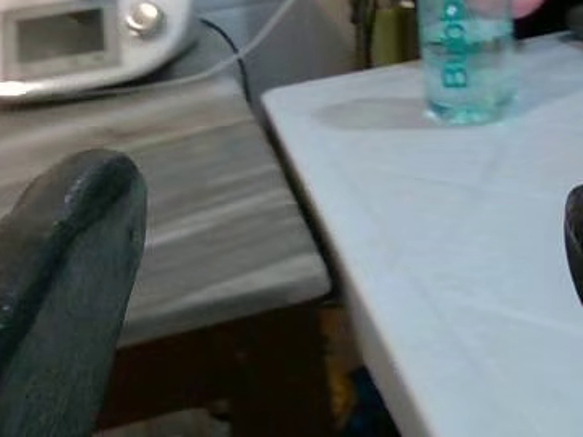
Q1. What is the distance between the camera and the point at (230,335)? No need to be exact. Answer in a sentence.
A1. The camera sees the point at (230,335) at a depth of 0.35 m.

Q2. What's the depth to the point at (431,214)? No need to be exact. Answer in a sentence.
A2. The distance from the camera to the point at (431,214) comes out to 0.36 m.

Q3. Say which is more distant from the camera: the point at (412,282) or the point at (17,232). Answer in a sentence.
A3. Comparing how far the point at (412,282) and the point at (17,232) are from the camera, the farther is the point at (412,282).

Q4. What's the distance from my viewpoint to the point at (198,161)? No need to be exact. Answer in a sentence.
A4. Seen from the camera, the point at (198,161) lies at a depth of 0.48 m.

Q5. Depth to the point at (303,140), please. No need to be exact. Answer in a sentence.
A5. From the lens, the point at (303,140) is about 0.50 m away.

